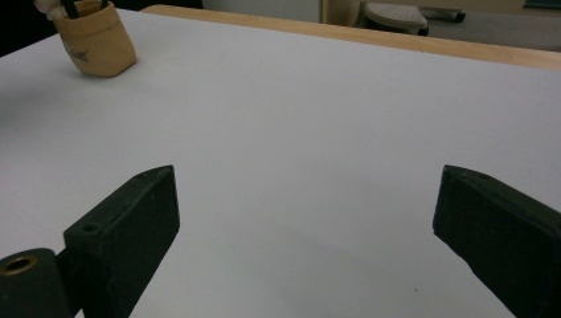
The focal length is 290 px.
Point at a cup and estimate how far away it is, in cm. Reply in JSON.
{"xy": [95, 40], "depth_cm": 35.1}
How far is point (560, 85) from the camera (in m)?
0.290
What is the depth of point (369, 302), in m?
0.164
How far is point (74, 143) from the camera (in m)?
0.290
